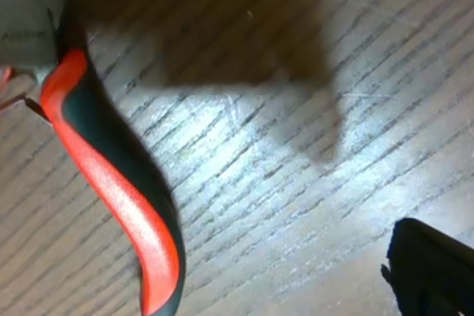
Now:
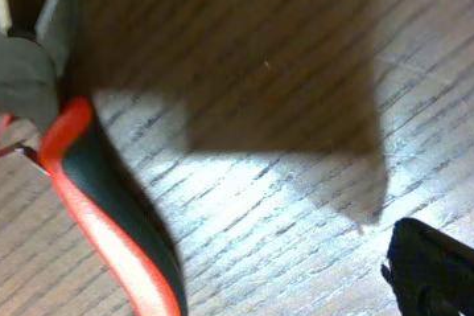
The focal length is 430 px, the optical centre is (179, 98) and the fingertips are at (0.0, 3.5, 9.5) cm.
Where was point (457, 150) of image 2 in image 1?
[428, 89]
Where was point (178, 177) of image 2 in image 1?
[172, 125]
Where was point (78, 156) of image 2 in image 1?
[78, 107]
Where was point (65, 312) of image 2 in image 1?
[70, 263]
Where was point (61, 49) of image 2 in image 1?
[57, 1]
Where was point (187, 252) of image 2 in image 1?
[183, 199]
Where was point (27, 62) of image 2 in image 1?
[26, 14]
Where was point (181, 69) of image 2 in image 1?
[169, 20]
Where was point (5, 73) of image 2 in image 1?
[6, 25]
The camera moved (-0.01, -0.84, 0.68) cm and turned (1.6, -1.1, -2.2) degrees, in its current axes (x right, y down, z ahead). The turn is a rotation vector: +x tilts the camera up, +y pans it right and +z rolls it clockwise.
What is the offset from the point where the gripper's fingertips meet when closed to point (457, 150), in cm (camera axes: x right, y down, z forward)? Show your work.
In image 1: (428, 89)
Lens distortion: small
With the camera's turn undone = (428, 89) rotated by (-1.6, 1.1, 2.2) degrees = (439, 111)
Shift in y = 111 - 150 = -39 px
Pixels from centre = 111 - 98 = 13 px
Depth = (focal length * move down - pixels from centre * move ahead) / shift = (430 * (-0.84) - 13 * 0.68) / (-39) = (-361.2 - 8.84) / (-39) = -370.04 / (-39) = 9.5 cm
Right of the camera = (x - centre x) * depth / focal length = (457 - 179) * 9.5 / 430 = 6.1 cm
Down from the camera = (y - centre y) * depth / focal length = (150 - 98) * 9.5 / 430 = 1.1 cm
From the fingertips = (right, down, depth) - fingertips = (6.1, 1.1, 9.5) - (0.0, 3.5, 9.5) = (6.1, -2.4, 0.0) cm
If I closed now, would that point be between the fingertips? no
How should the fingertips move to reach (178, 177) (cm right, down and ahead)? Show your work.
In image 1: (172, 125)
Lens distortion: small
With the camera's turn undone = (172, 125) rotated by (-1.6, 1.1, 2.2) degrees = (179, 137)
Shift in y = 137 - 177 = -40 px
Pixels from centre = 137 - 98 = 39 px
Depth = (focal length * move down - pixels from centre * move ahead) / shift = (430 * (-0.84) - 39 * 0.68) / (-40) = (-361.2 - 26.52) / (-40) = -387.72 / (-40) = 9.7 cm
Right of the camera = (x - centre x) * depth / focal length = (178 - 179) * 9.7 / 430 = 0.0 cm
Down from the camera = (y - centre y) * depth / focal length = (177 - 98) * 9.7 / 430 = 1.8 cm
From the fingertips = (right, down, depth) - fingertips = (0.0, 1.8, 9.7) - (0.0, 3.5, 9.5) = (0.0, -1.7, 0.2) cm
If I closed now, would that point be between the fingertips? maybe
